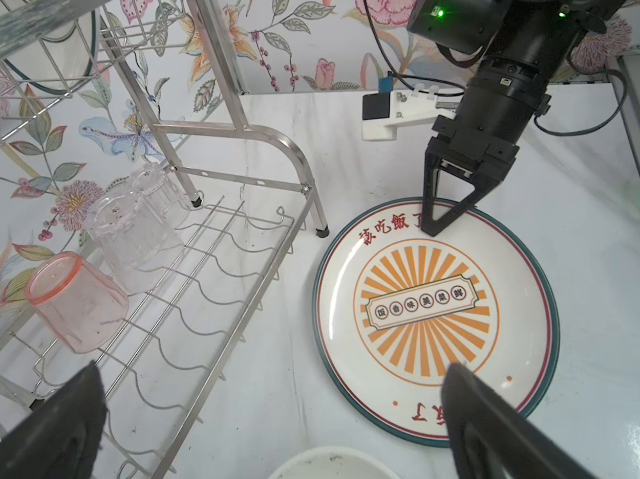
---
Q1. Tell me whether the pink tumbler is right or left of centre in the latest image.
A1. left

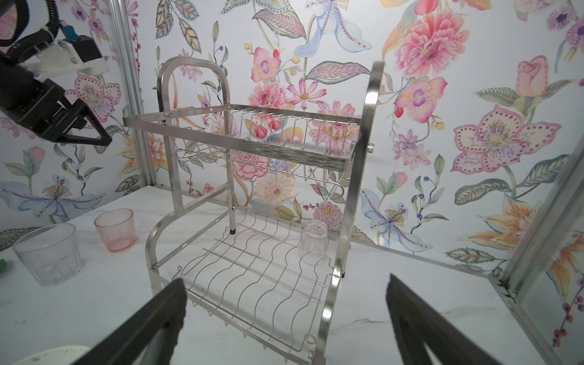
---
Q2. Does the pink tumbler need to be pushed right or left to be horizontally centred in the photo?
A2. right

